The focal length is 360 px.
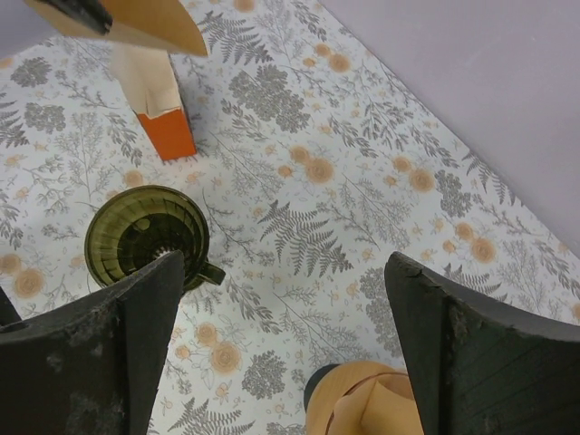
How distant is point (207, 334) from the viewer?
490mm

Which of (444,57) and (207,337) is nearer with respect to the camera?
(207,337)

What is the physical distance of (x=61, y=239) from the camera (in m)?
0.509

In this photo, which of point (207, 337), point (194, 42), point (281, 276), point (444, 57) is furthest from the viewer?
point (444, 57)

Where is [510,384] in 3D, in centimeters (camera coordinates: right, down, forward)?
(4.3, 3.2, 6.7)

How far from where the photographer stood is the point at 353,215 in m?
0.561

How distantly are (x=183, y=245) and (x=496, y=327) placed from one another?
330mm

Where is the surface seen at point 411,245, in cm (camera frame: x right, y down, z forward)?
(19.3, 4.1, 55.5)

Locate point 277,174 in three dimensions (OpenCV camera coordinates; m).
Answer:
(-0.017, -0.071, 0.570)

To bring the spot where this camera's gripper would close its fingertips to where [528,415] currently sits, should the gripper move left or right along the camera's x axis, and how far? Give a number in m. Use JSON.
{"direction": "right", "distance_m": 0.047}

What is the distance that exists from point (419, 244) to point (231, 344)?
0.321 m

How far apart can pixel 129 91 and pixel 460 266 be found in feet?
1.754

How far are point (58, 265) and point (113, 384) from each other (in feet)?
1.629

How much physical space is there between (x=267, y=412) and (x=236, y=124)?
1.428 feet

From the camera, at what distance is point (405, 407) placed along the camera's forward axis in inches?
11.59

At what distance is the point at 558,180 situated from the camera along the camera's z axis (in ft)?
1.744

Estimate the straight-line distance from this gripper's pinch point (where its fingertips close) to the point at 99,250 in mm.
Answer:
234

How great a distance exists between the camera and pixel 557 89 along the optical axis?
1.497 feet

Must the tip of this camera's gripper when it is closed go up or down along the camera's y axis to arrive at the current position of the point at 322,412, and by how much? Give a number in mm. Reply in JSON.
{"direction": "down", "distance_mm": 172}

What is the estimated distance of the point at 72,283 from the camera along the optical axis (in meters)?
0.493

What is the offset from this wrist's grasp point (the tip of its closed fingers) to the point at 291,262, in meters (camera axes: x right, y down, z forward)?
(0.006, 0.047, 0.380)

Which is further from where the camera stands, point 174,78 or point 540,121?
point 540,121

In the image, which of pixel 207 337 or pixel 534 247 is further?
pixel 534 247

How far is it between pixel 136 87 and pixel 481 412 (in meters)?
0.482

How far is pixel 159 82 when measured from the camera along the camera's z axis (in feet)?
1.483

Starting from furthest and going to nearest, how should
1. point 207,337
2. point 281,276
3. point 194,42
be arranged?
point 281,276
point 207,337
point 194,42

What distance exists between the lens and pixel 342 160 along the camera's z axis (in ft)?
1.927
